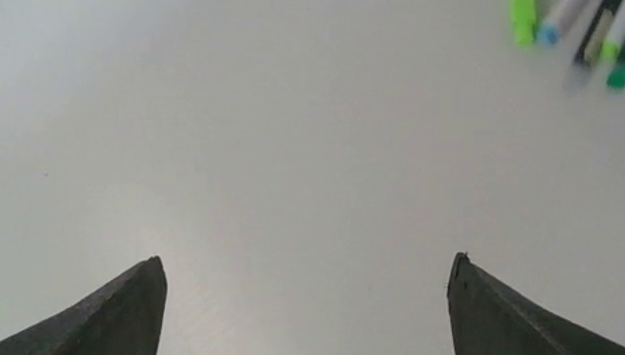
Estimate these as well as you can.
**Question:** Depth-wise, which is further back, the point at (394, 294) or the point at (63, 187)?
**Answer:** The point at (63, 187)

**Question:** Which is at a greater distance from the camera, the point at (615, 33) or the point at (211, 339)?
**Answer:** The point at (211, 339)

**Question:** In three-dimensional space, how far apart are the point at (63, 187) and the point at (442, 85)?
**Answer:** 25.9 cm

